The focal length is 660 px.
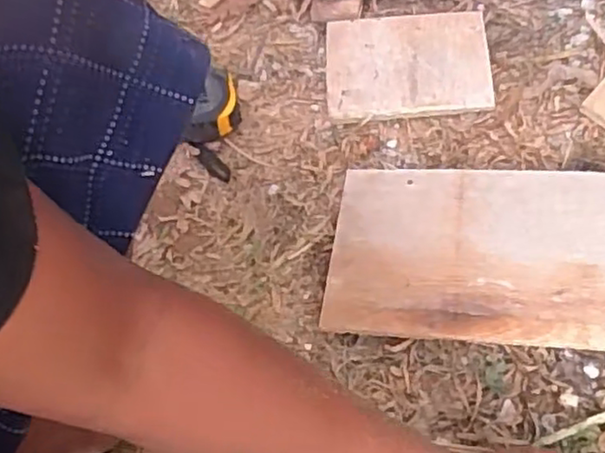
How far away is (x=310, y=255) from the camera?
0.666m

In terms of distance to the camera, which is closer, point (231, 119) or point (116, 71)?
point (116, 71)

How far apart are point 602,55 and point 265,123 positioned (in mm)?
382

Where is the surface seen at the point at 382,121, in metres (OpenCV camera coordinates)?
(0.089, -0.115, 0.728)

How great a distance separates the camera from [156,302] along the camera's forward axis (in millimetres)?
325

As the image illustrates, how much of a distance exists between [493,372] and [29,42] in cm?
45.0

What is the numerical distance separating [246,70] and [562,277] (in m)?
0.446

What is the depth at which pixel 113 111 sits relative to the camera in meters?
0.312

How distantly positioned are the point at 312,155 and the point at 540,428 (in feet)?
1.207

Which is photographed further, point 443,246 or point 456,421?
point 443,246

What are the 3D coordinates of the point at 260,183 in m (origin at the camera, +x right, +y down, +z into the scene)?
(-0.043, -0.046, 0.728)

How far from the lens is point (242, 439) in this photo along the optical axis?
0.354 m

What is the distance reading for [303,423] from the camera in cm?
36.2

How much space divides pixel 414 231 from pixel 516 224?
98 millimetres

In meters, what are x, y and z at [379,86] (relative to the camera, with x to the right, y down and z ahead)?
(0.087, -0.157, 0.745)

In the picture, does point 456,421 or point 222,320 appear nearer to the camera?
point 222,320

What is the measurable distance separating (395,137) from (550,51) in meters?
0.206

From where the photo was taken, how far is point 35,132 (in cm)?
29.6

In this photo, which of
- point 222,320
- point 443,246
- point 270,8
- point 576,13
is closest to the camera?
point 222,320

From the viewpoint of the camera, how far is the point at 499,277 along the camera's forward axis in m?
0.589

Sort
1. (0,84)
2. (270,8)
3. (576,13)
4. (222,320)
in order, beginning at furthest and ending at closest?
(270,8)
(576,13)
(222,320)
(0,84)

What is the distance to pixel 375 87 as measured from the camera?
0.746 m

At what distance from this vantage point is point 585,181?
0.618 meters
